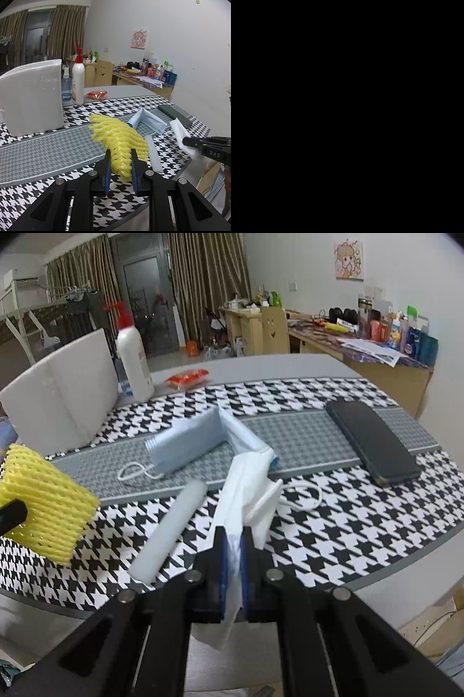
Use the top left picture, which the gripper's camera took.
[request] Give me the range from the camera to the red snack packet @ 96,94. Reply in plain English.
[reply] That's 42.6 cm.
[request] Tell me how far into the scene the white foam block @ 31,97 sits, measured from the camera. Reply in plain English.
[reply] Roughly 18.1 cm from the viewpoint.
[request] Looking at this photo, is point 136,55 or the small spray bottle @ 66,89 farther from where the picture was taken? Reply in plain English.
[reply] Point 136,55 is more distant.
